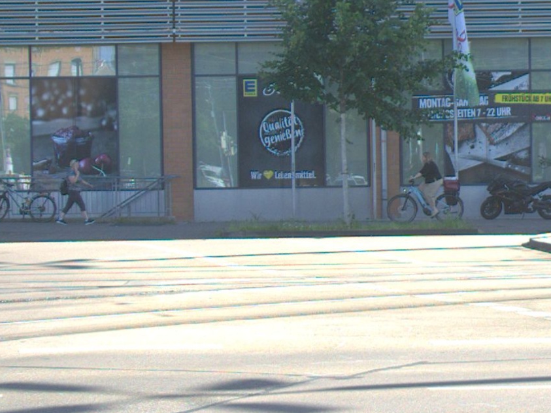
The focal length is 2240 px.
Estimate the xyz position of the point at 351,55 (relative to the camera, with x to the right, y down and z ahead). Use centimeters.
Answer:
(165, -327, 4894)

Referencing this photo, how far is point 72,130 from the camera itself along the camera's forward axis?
2299 inches

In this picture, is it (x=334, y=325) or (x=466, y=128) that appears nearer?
(x=334, y=325)

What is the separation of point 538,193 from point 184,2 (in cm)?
1032

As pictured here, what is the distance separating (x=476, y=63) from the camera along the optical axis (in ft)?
164

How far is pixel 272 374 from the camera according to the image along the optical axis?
14.4 m

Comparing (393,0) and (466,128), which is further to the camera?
(466,128)

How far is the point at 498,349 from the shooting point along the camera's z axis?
1597cm

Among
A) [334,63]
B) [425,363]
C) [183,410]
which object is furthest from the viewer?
[334,63]

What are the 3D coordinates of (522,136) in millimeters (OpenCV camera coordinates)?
(6415, -1800, 57904)

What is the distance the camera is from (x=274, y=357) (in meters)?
15.6

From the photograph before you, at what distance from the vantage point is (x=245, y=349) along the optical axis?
16096 mm

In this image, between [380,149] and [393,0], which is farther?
[380,149]

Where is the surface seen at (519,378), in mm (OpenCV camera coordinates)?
(1537, 1079, 14112)

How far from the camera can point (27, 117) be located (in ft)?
192

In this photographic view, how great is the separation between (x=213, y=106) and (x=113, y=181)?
10.7 ft

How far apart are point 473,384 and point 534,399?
101cm

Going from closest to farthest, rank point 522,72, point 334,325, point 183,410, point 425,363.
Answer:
point 183,410, point 425,363, point 334,325, point 522,72

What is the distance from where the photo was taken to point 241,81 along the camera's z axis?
5828 centimetres

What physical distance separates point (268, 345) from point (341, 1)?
33.0 metres

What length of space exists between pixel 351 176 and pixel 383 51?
8585mm

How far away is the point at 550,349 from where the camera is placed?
16.1 metres

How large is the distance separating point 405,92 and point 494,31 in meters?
8.27
